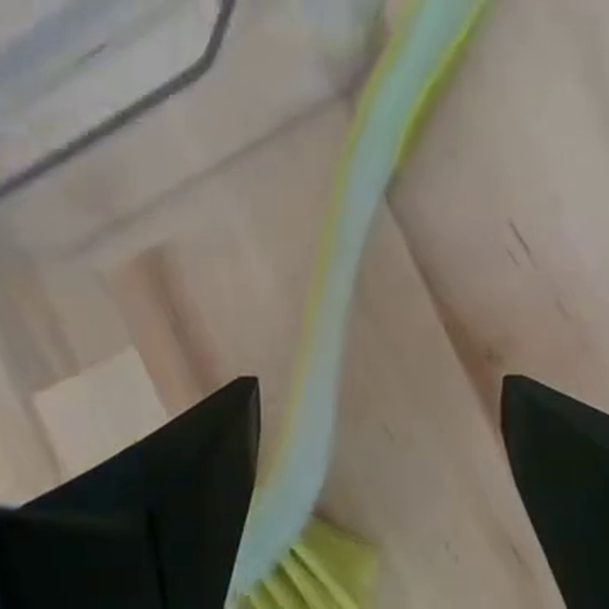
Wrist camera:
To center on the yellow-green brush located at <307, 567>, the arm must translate left.
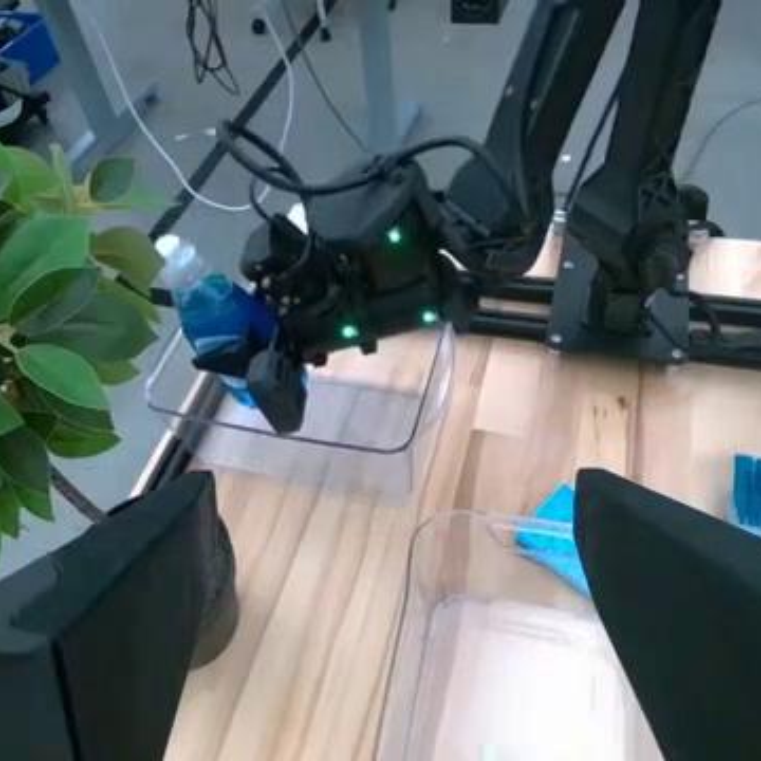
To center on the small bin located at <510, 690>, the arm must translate right.
